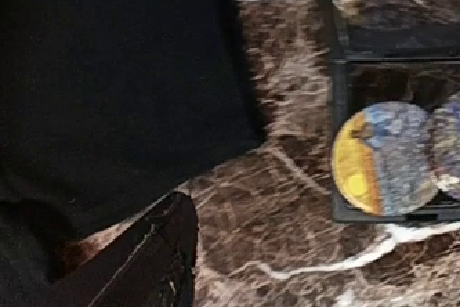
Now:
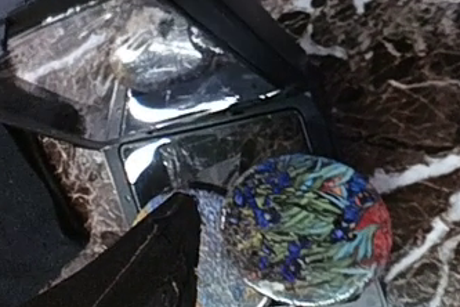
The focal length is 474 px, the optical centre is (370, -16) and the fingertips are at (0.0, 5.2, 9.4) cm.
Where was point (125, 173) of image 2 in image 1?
[344, 84]
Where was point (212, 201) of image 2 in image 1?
[418, 113]
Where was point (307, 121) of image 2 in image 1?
out of view
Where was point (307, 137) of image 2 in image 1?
out of view
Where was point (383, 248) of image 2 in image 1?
out of view
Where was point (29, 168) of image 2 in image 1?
[229, 69]
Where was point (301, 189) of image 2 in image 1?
out of view
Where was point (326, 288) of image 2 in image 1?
out of view
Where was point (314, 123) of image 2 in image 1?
out of view
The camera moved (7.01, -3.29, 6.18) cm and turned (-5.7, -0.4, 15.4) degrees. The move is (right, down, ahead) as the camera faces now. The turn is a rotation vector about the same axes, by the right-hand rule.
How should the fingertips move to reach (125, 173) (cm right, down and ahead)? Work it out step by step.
Same point in image 1: (344, 84)
Lens distortion: too large to triangulate
Depth by eye ~ 11.7 cm
Right of the camera ~ -7.1 cm
Down from the camera ~ 5.5 cm
From the fingertips = (right, down, depth) - fingertips = (-7.1, 5.5, 11.7) - (0.0, 5.2, 9.4) = (-7.1, 0.3, 2.3) cm
Between the fingers? no
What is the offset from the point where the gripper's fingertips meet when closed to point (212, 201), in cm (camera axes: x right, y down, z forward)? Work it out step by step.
Same point in image 1: (418, 113)
Lens distortion: too large to triangulate
Depth by eye ~ 11.2 cm
Right of the camera ~ -4.2 cm
Down from the camera ~ 5.7 cm
From the fingertips = (right, down, depth) - fingertips = (-4.2, 5.7, 11.2) - (0.0, 5.2, 9.4) = (-4.2, 0.5, 1.8) cm
Between the fingers? maybe
